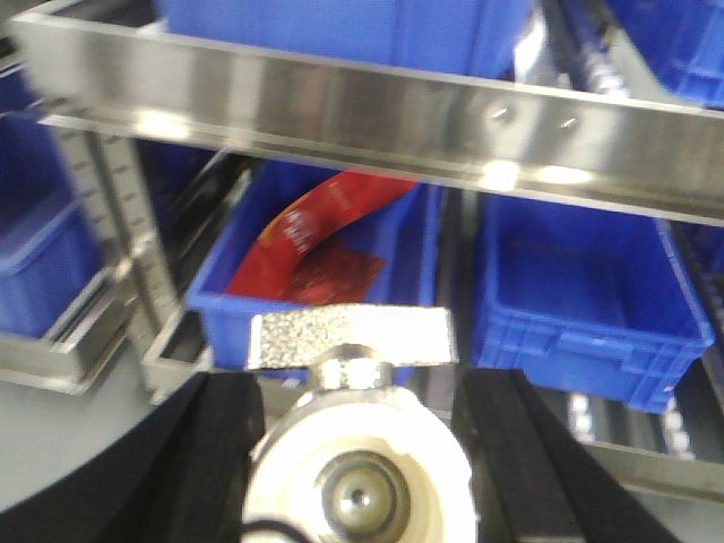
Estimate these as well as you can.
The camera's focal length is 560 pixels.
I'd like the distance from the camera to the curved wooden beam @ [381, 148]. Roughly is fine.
I don't see the curved wooden beam anywhere in the frame.
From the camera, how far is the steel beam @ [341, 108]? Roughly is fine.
Relative to the camera, the steel beam @ [341, 108] sits at a depth of 51 cm.
